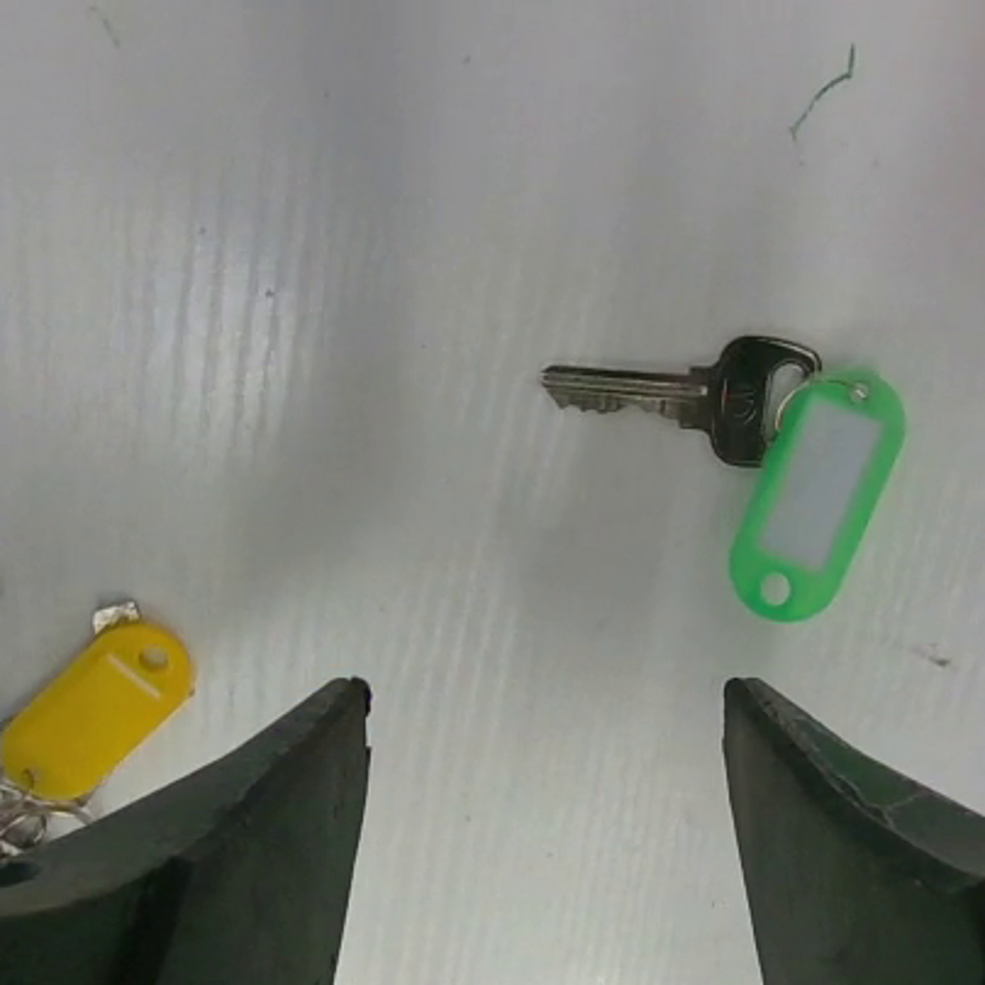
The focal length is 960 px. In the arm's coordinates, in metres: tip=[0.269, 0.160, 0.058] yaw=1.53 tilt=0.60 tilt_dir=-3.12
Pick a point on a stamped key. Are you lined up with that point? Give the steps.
Stamped key: pixel (718, 401)
Going straight down, the gripper lands at: (557, 604)
Error right in the image ≈ 0.030 m
Error up in the image ≈ 0.041 m
Image right, in the arm's axes = (cos(yaw), sin(yaw)) = (cos(1.53), sin(1.53)) = (0.041, 0.999)
Image up, in the arm's axes = (-sin(yaw), cos(yaw)) = (-0.999, 0.041)
Move = error right × image right + error up × image up = 0.030 × (0.041, 0.999) + 0.041 × (-0.999, 0.041) = (-0.040, 0.032) m
Target = tip + move = (0.269, 0.160) + (-0.040, 0.032) = (0.229, 0.192) m
Length of the move = √((-0.040)² + 0.032²) = 0.051 m
Lined up (within 0.02 m)? 0.051 ≥ 0.02, so no
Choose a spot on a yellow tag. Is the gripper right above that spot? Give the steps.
Yellow tag: pixel (62, 744)
Going straight down, the gripper lands at: (557, 604)
Error right in the image ≈ -0.105 m
Error up in the image ≈ -0.031 m
Image right, in the arm's axes = (cos(yaw), sin(yaw)) = (cos(1.53), sin(1.53)) = (0.041, 0.999)
Image up, in the arm's axes = (-sin(yaw), cos(yaw)) = (-0.999, 0.041)
Move = error right × image right + error up × image up = -0.105 × (0.041, 0.999) + (-0.031) × (-0.999, 0.041) = (0.027, -0.106) m
Target = tip + move = (0.269, 0.160) + (0.027, -0.106) = (0.296, 0.054) m
Length of the move = √(0.027² + (-0.106)²) = 0.109 m
Lined up (within 0.02 m)? 0.109 ≥ 0.02, so no
